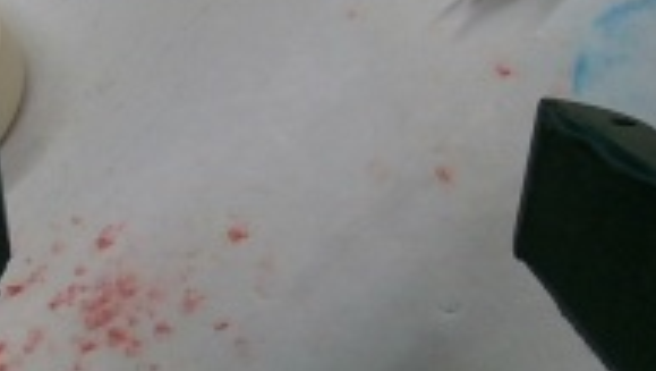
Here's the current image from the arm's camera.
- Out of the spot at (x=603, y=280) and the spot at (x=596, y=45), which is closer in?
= spot at (x=603, y=280)
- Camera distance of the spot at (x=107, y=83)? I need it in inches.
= 7.6
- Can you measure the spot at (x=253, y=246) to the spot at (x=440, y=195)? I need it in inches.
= 1.6
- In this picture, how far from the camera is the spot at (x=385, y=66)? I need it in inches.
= 7.0
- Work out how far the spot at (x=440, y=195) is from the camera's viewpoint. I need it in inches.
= 6.2
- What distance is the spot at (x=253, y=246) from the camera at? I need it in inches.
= 6.2
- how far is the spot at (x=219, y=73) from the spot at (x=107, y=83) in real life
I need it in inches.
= 1.3
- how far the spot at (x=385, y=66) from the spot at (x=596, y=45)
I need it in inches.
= 1.8
